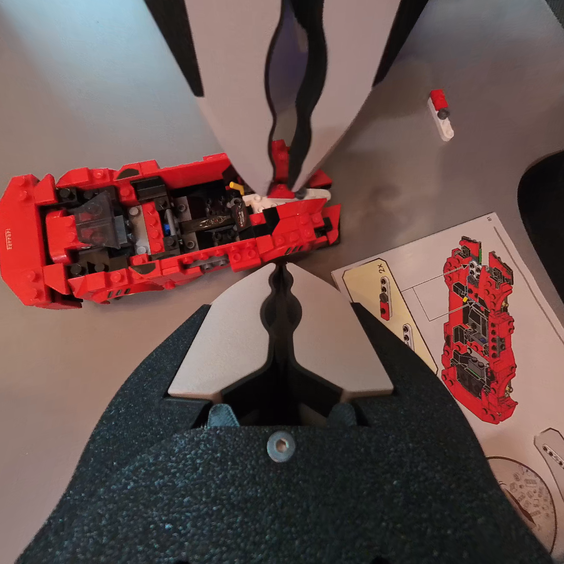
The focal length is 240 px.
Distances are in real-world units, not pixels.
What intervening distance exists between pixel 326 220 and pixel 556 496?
19.8 centimetres

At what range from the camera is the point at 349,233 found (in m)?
0.16

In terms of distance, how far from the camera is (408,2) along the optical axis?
0.07 m

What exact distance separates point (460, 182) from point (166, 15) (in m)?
0.19

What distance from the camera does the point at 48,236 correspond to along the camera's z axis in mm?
111

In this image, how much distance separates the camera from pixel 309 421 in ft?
0.43

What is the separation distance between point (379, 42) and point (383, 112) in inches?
4.64

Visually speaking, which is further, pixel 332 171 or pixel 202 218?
pixel 332 171

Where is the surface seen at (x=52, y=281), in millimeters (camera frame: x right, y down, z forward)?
(-103, 0, 106)

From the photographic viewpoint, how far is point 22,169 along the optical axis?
0.485 ft

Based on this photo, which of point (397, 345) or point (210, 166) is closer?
point (397, 345)

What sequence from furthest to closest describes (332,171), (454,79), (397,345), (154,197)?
(454,79), (332,171), (154,197), (397,345)

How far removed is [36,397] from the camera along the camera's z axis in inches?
4.83

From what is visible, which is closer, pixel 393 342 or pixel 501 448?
pixel 393 342

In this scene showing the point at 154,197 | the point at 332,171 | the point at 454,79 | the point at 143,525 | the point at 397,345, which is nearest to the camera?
the point at 143,525

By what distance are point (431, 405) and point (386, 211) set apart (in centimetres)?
13.3

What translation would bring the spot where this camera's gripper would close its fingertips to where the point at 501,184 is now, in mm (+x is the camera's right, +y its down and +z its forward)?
(161, -63, 29)

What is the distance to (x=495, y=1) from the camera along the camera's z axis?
214 millimetres

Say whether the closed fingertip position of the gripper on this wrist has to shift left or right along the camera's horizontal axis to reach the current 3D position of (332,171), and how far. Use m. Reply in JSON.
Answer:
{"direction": "right", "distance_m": 0.035}

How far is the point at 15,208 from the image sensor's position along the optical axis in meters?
0.11

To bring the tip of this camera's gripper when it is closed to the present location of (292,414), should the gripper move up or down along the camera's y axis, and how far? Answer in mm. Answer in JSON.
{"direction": "down", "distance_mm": 82}

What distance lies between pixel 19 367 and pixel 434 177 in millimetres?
279

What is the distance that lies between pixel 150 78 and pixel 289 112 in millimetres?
102

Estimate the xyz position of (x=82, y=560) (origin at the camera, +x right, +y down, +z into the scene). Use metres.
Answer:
(-0.031, 0.044, 0.037)

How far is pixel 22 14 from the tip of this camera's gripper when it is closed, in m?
0.27

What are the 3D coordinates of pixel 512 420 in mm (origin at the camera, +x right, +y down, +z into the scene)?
(133, 80, 137)

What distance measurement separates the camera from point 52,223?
11.3 cm
